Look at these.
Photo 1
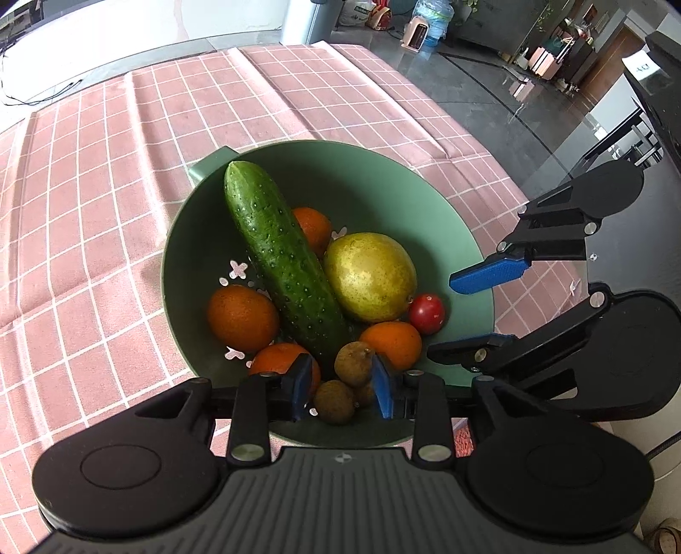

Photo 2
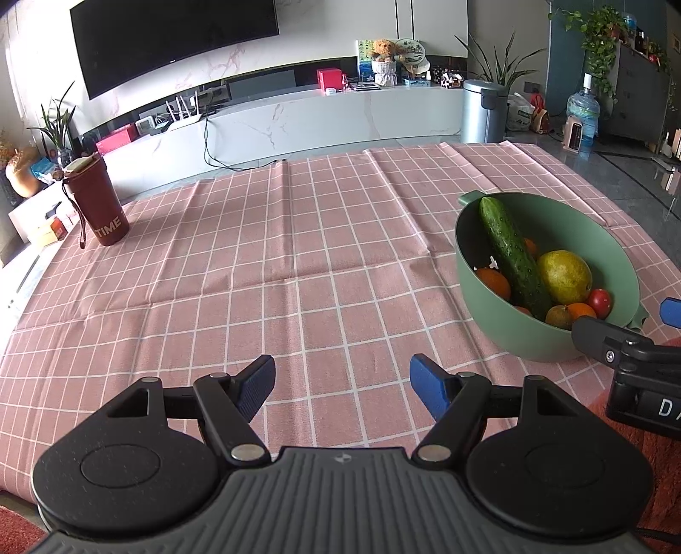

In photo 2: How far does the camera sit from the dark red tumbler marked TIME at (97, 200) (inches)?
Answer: 16.2in
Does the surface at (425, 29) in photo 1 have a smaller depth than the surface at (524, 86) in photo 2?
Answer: Yep
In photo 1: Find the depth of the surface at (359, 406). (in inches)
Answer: 7.3in
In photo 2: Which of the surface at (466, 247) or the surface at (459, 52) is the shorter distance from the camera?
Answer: The surface at (466, 247)
